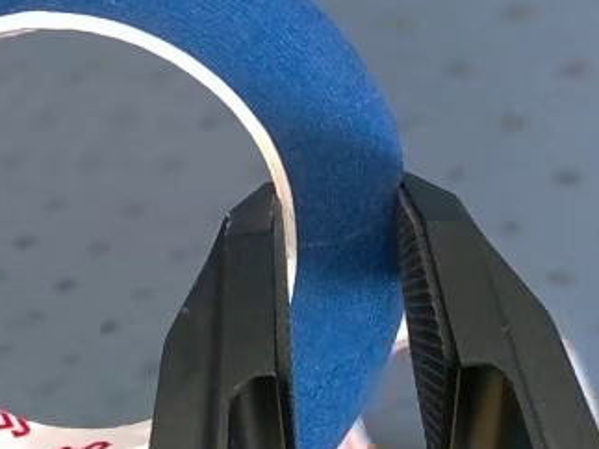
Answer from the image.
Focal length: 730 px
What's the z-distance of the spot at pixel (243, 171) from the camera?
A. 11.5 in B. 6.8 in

A

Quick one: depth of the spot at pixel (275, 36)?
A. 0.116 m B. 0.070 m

A

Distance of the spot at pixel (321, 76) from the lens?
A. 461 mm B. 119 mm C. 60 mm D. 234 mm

B

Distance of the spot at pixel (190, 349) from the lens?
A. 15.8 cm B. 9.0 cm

B

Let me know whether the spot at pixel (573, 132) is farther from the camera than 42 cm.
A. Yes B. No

B

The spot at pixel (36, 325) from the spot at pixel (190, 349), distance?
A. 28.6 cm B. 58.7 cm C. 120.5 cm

A

